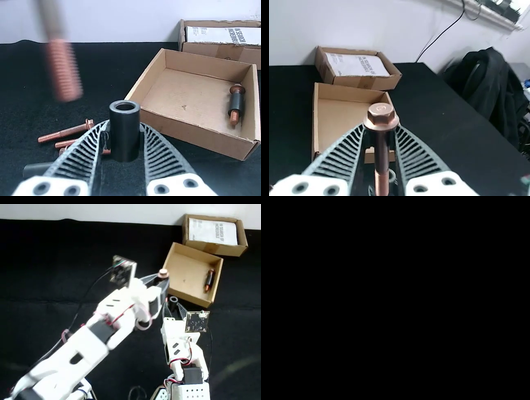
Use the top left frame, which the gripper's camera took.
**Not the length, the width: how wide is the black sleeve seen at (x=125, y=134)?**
1.9 centimetres

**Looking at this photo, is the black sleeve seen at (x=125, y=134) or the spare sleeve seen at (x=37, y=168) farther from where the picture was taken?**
The spare sleeve

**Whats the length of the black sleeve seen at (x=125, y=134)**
4.0 centimetres

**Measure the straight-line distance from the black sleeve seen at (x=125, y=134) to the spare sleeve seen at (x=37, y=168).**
14.9 centimetres

